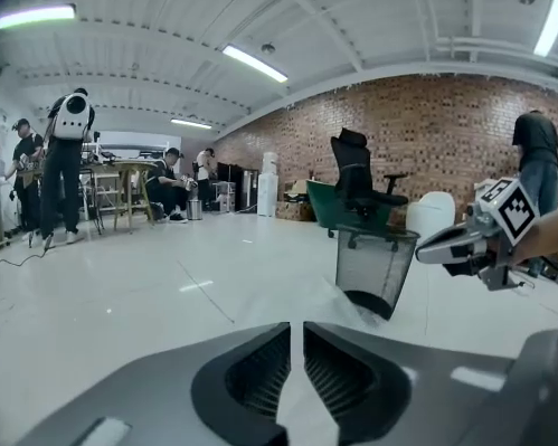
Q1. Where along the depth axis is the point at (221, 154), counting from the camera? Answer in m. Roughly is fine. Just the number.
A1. 5.4

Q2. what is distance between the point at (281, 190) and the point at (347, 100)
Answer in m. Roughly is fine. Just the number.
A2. 2.1

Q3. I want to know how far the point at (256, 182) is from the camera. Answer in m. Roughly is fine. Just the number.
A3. 3.9

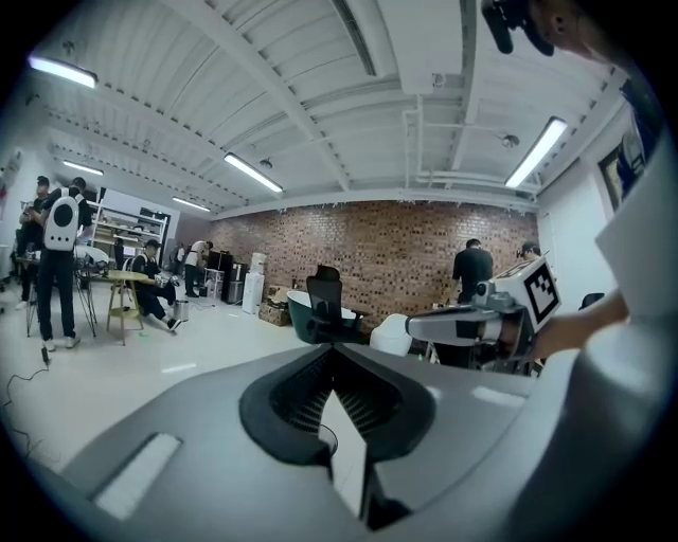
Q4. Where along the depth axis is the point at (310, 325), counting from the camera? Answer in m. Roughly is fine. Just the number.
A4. 1.6

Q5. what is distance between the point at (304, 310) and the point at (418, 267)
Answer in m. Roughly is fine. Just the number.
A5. 1.8

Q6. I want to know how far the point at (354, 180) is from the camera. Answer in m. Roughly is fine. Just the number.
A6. 2.8

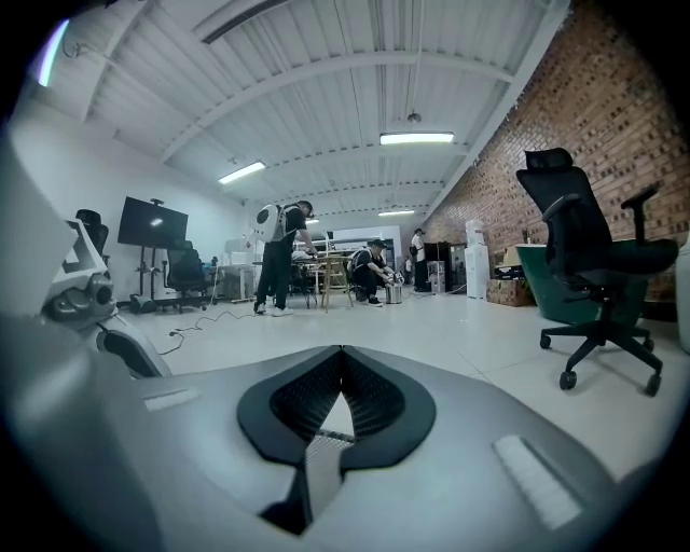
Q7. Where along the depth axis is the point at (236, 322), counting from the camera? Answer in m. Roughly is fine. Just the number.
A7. 1.4

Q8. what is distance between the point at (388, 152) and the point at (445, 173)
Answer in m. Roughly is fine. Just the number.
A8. 1.8

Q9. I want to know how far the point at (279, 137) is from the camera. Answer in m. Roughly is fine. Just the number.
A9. 2.3

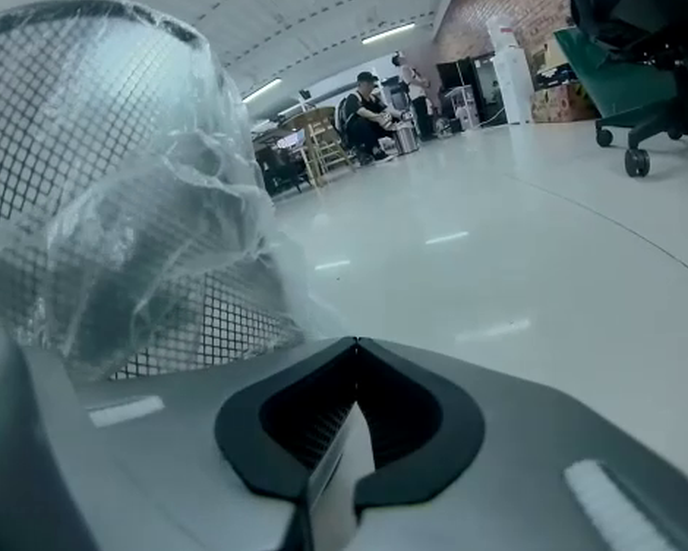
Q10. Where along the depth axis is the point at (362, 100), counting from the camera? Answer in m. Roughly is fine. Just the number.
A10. 2.1

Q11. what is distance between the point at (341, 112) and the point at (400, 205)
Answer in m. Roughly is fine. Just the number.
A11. 2.4

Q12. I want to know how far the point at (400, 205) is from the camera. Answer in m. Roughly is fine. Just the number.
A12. 0.6

